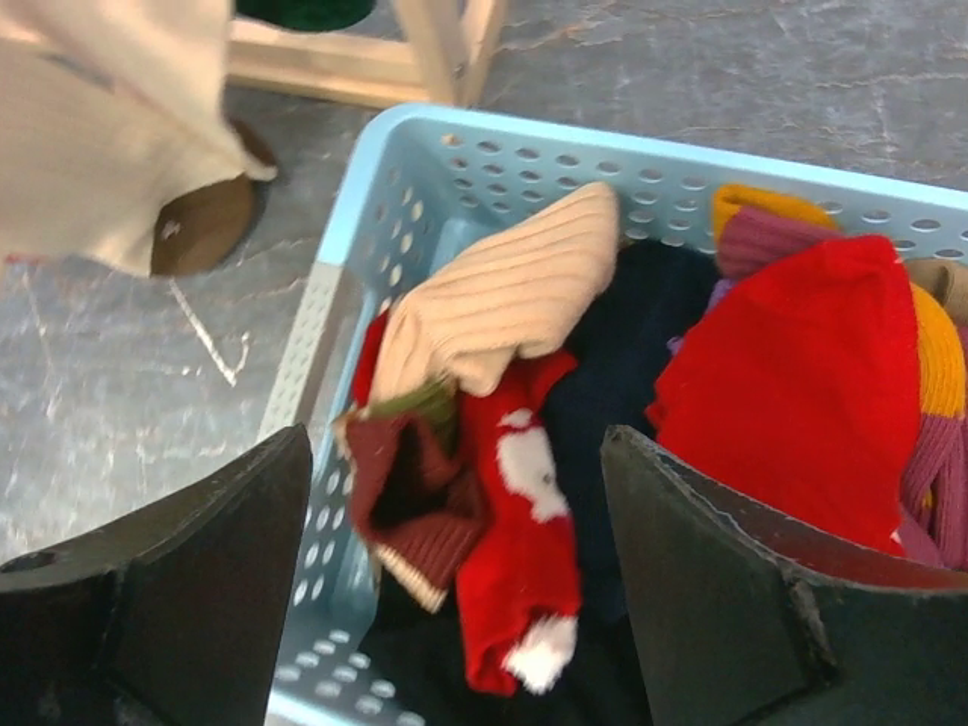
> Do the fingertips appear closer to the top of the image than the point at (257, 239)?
No.
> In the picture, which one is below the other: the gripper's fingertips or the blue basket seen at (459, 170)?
In the picture, the gripper's fingertips are below the blue basket seen at (459, 170).
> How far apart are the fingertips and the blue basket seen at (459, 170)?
Estimated at 150 millimeters.
